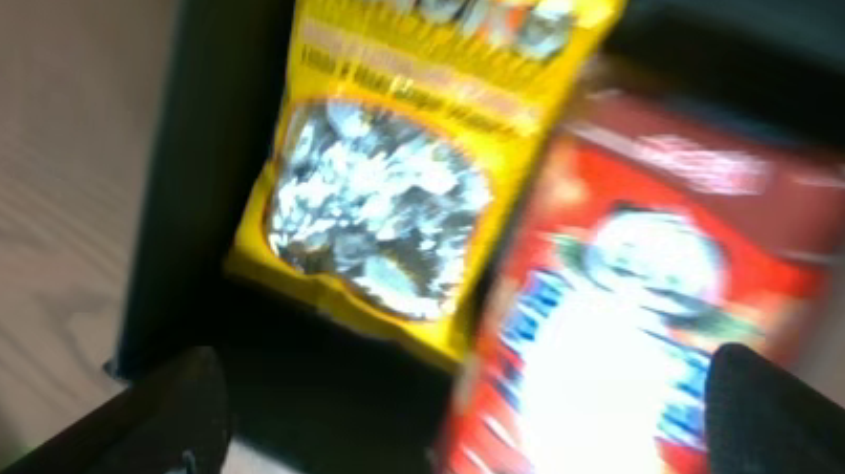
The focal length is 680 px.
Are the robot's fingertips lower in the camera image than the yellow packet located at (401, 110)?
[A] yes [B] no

[A]

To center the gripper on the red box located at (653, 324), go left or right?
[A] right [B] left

[A]

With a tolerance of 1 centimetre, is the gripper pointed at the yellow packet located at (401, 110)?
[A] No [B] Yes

[A]

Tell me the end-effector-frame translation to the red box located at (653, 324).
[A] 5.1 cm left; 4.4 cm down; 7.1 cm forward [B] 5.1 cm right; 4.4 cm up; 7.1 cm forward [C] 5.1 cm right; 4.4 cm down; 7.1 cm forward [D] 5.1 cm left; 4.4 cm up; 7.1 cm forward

[C]

